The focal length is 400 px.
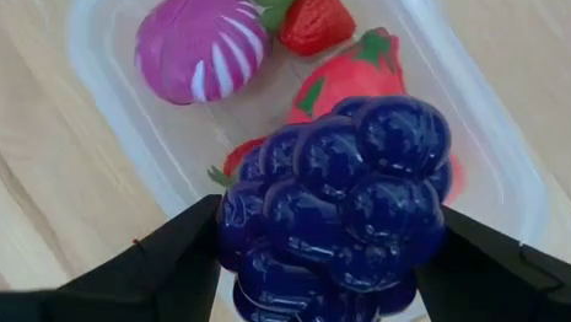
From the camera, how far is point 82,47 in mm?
206

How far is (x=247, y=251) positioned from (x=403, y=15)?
0.15m

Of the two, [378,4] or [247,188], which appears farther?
[378,4]

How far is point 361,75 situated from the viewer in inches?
5.62

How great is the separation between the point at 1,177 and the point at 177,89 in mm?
146

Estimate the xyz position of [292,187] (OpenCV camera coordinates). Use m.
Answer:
(0.001, 0.005, 0.077)

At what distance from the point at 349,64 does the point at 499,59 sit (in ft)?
0.27

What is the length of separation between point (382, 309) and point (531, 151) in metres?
0.14

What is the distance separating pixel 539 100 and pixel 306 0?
0.12 meters

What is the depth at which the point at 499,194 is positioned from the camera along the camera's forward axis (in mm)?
189

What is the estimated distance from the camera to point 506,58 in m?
0.18

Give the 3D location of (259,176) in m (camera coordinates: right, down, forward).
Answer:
(-0.006, 0.003, 0.087)

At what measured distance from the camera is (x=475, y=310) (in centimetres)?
7.3

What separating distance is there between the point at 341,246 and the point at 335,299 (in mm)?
12

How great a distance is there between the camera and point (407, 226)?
0.07 meters

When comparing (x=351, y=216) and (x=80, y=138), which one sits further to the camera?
(x=80, y=138)

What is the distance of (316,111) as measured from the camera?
0.15 meters

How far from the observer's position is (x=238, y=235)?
8.3 centimetres

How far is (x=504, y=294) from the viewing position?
6.6 cm

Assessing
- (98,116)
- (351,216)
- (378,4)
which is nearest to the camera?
(351,216)

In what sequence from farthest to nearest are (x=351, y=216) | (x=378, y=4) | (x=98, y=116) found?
(x=98, y=116)
(x=378, y=4)
(x=351, y=216)

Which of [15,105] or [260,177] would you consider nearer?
[260,177]

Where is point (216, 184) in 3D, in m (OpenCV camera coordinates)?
(-0.036, 0.012, 0.207)
